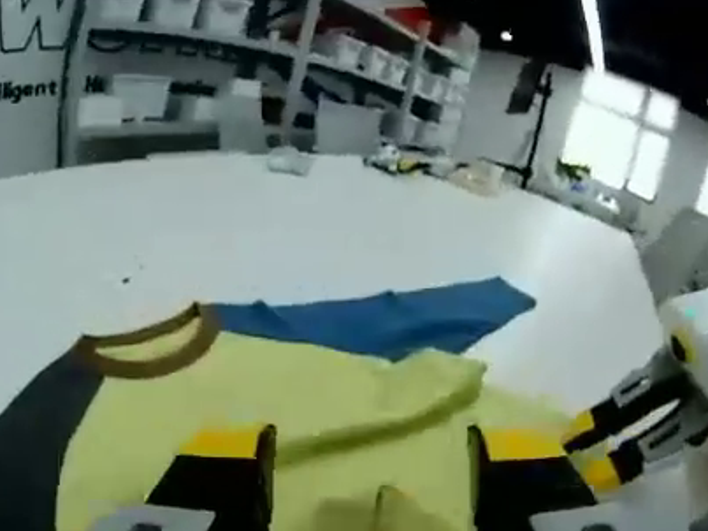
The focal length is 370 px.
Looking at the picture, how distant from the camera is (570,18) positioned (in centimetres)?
340.0

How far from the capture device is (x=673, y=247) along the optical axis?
85.6cm

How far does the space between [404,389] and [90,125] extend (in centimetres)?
198.4

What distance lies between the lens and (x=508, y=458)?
8.1cm

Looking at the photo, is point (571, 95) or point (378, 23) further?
point (571, 95)

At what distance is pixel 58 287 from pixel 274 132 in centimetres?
229.0

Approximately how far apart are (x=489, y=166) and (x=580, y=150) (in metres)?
4.096

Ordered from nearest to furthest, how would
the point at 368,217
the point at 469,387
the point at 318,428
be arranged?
the point at 318,428
the point at 469,387
the point at 368,217

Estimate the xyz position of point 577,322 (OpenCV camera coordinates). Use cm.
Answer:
(32.9, 8.7, 47.9)

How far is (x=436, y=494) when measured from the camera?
0.673 ft

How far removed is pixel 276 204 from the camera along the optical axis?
690 mm

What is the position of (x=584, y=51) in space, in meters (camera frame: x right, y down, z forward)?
(3.451, -3.253, 4.186)

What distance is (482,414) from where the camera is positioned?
0.282 m

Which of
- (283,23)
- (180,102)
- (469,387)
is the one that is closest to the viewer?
(469,387)

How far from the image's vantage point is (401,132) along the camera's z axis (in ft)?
11.938

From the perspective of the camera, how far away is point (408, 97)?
3418 mm

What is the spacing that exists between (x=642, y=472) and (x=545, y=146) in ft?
18.876

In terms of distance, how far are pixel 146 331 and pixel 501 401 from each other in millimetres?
321

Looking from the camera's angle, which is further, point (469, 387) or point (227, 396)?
point (469, 387)

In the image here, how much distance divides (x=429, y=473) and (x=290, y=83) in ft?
8.374

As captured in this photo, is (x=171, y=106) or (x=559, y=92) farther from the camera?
(x=559, y=92)

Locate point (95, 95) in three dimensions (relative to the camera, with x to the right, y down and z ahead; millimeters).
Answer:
(-1370, -870, 1460)

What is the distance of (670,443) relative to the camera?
161 mm
